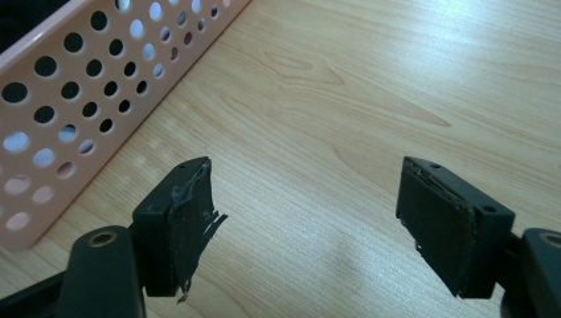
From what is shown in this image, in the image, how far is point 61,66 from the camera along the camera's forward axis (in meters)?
0.121

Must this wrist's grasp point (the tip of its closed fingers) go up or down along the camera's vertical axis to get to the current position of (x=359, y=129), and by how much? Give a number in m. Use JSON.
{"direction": "up", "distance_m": 0.025}

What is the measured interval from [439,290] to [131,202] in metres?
0.170

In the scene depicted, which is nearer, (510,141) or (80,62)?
(80,62)

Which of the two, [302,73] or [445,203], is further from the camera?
[302,73]

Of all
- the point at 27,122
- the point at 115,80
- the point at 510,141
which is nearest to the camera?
the point at 27,122

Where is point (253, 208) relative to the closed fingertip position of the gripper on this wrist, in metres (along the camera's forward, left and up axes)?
(0.048, 0.024, -0.021)

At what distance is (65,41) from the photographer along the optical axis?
4.75 inches

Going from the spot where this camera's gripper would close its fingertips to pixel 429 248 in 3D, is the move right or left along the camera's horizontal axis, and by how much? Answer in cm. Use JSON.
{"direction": "right", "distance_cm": 3.5}

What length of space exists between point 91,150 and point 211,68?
93 mm

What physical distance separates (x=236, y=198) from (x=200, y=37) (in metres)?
0.114

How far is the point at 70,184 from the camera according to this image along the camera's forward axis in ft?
0.507

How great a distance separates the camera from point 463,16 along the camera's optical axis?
22.2 cm

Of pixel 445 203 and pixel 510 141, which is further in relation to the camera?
pixel 510 141

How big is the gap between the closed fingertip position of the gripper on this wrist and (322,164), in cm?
6.1

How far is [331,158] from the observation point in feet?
0.567

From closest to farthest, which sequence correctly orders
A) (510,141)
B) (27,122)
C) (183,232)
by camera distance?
(183,232) < (27,122) < (510,141)

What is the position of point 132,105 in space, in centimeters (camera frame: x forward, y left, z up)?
(16.9, 8.7, 3.1)

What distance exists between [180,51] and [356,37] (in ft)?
0.416

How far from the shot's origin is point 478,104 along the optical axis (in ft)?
0.615

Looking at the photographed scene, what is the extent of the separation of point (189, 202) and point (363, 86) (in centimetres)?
15.4

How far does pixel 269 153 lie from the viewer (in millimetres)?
175

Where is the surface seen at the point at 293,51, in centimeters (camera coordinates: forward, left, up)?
(21.0, -1.0, 7.8)

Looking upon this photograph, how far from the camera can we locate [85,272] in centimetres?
5.4

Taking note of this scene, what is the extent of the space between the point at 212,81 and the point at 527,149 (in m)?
0.204

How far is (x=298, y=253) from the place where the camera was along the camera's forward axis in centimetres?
15.0

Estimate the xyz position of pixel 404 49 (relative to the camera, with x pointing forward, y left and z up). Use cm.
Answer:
(20.8, -9.0, 7.9)
